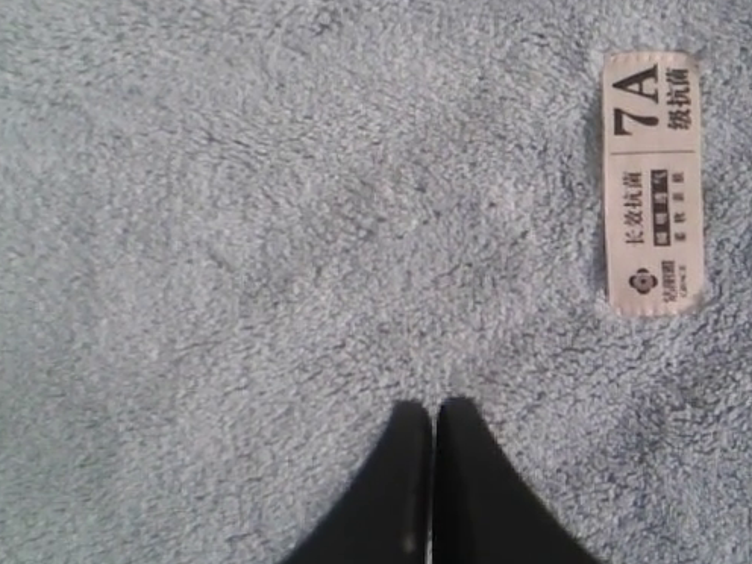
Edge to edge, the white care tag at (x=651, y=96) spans 2.0 centimetres.
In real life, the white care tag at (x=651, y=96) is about 5.8 centimetres long.
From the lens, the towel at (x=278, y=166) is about 17.4 centimetres away.
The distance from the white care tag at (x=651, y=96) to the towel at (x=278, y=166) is 8.6 centimetres.
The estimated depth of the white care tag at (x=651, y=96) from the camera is 16.6 centimetres.
